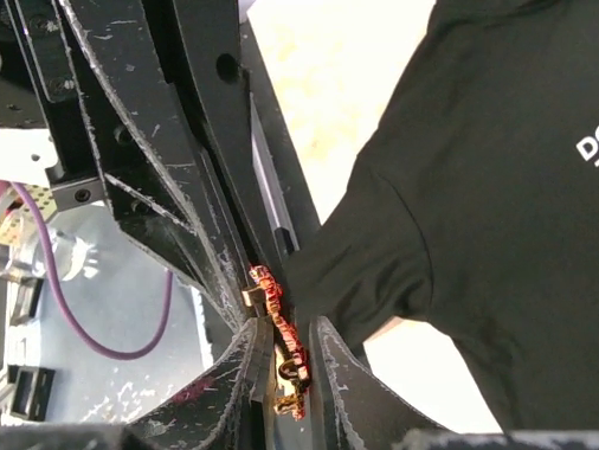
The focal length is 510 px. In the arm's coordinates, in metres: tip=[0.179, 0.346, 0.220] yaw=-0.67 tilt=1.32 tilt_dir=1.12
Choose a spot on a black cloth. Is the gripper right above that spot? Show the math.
Black cloth: at (567, 220)
Spot straight below the gripper: (522, 391)
Offset right in the picture ≈ 0.042 m
Offset up in the picture ≈ 0.097 m
Picture right, in the arm's axes = (cos(yaw), sin(yaw)) = (cos(-0.67), sin(-0.67)) = (0.784, -0.621)
Picture up, in the arm's axes = (-sin(yaw), cos(yaw)) = (0.621, 0.784)
Move = offset right * picture right + offset up * picture up = 0.042 * (0.784, -0.621) + 0.097 * (0.621, 0.784) = (0.093, 0.050) m
Goal = tip + move = (0.179, 0.346) + (0.093, 0.050) = (0.272, 0.396) m
Distance to move = sqrt(0.093^2 + 0.050^2) = 0.106 m
Lined up (within 0.02 m)? 0.106 >= 0.02, so no
